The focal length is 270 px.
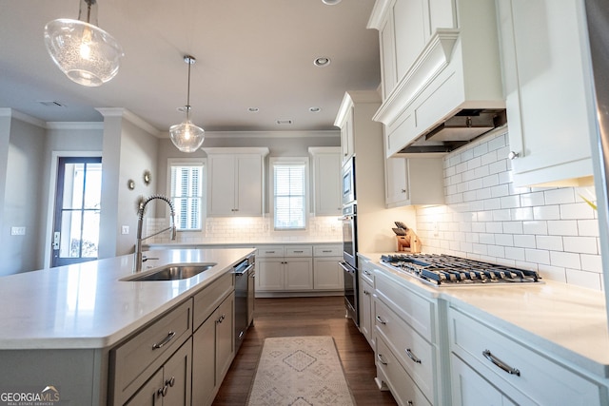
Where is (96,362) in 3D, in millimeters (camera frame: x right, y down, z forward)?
(-579, 445, 749)

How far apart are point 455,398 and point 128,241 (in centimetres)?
465

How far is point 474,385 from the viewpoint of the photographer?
101 centimetres

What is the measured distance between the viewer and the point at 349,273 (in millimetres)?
3088

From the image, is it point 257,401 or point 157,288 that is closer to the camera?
point 157,288

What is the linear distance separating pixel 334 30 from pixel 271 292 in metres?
3.71

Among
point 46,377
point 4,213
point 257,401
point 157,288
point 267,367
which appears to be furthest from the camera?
point 4,213

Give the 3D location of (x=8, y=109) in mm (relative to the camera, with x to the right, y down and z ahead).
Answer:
(-4410, -1388, 4000)

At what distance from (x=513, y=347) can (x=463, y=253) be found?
1327 millimetres

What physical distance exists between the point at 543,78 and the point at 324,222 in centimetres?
418

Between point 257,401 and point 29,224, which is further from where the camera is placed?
point 29,224

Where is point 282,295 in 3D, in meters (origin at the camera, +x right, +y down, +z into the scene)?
(-0.37, 1.53, 4.45)

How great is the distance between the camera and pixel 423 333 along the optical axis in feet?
4.29

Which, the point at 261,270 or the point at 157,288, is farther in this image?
the point at 261,270

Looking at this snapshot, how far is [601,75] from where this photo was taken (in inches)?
22.6

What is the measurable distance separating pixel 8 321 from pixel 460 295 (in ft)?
5.24

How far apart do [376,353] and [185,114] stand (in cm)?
423

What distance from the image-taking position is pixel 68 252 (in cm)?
450

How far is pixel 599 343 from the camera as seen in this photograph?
65 cm

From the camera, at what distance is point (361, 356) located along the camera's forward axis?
246 cm

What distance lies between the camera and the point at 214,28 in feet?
7.89

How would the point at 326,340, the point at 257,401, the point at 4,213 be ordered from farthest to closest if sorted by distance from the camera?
the point at 4,213 > the point at 326,340 > the point at 257,401

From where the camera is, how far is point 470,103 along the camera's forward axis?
3.93 ft
